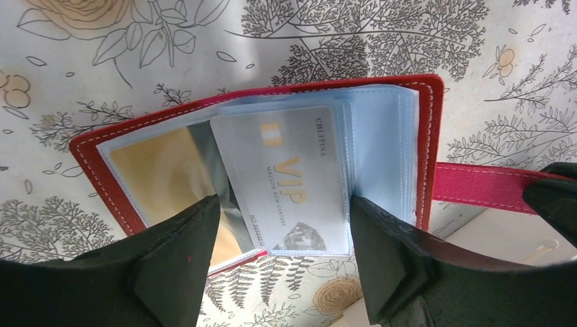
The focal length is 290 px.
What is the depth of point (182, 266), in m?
0.097
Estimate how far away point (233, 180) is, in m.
0.142
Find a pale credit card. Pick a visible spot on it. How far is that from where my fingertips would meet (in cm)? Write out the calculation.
Where the fingertips would meet: at (285, 203), depth ≈ 14.9 cm
Pale credit card: at (277, 144), depth ≈ 12.9 cm
Ahead = object depth - fingertip depth = 12.9 - 14.9 = -2.0 cm
Right of the fingertips ≈ -0.3 cm
Down from the fingertips ≈ -2.8 cm
Total distance = √(ahead² + right² + down²) = √((-2.0)² + (-0.3)² + (-2.8)²) = 3.5 cm
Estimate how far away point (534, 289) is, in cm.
4.2
